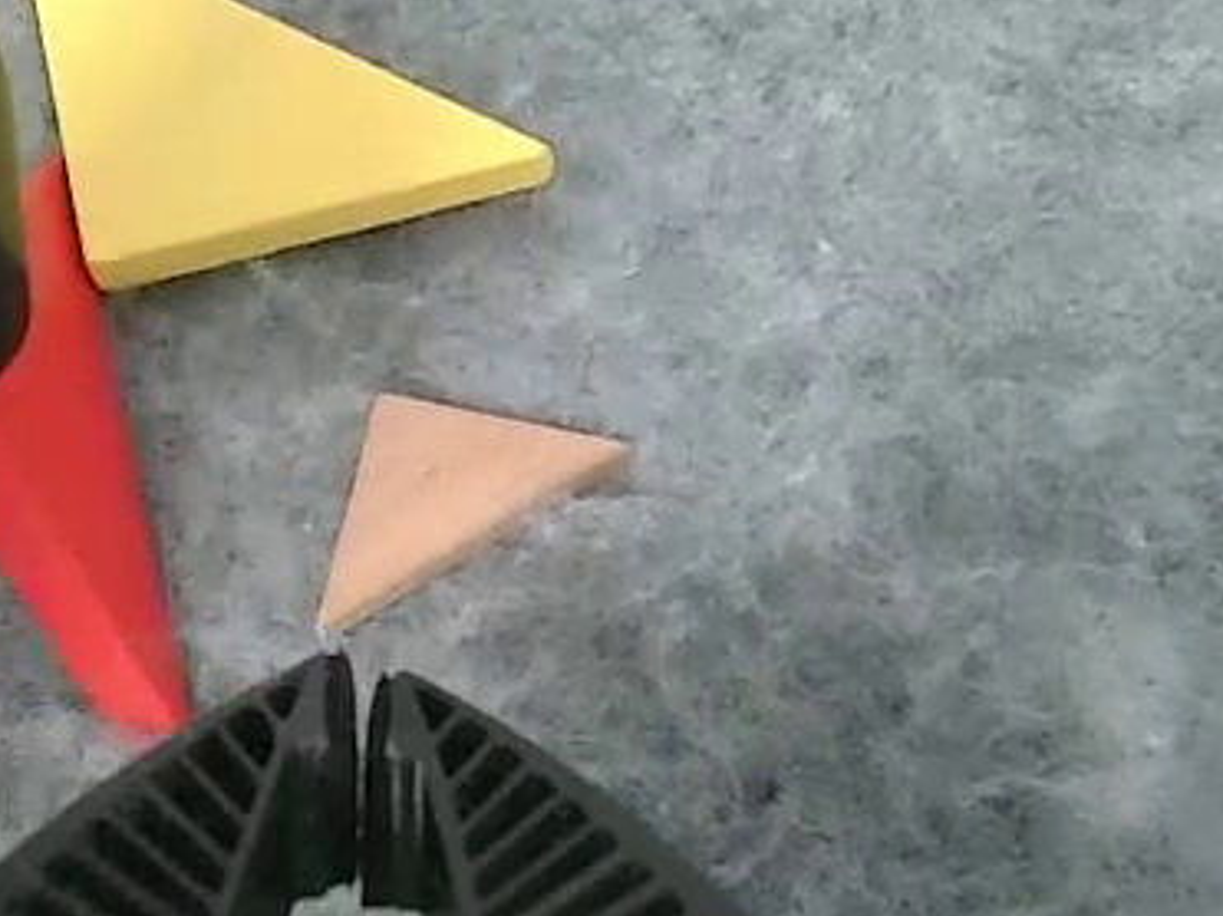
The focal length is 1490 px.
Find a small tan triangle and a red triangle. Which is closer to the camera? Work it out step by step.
Small tan triangle: at (446, 479), depth ≈ 20.3 cm
Red triangle: at (34, 446), depth ≈ 17.9 cm
Compare the depths: 17.9 < 20.3
Closer to the camera: red triangle
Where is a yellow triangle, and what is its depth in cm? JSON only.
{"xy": [225, 140], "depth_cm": 22.3}
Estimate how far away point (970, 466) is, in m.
0.204
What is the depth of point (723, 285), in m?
0.217
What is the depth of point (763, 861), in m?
0.186
